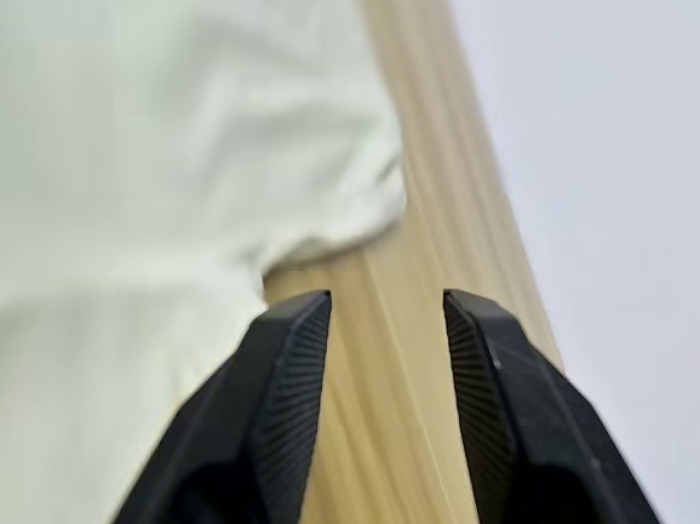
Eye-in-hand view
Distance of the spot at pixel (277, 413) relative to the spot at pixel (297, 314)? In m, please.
Approximately 0.020 metres.
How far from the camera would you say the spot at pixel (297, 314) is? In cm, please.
7.5 centimetres from the camera.
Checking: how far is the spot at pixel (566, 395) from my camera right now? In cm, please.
Estimated at 5.9 centimetres.
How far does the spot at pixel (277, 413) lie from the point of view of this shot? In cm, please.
Roughly 6.0 centimetres from the viewpoint.
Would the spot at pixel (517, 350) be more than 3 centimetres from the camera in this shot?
Yep
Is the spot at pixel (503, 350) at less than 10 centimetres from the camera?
Yep
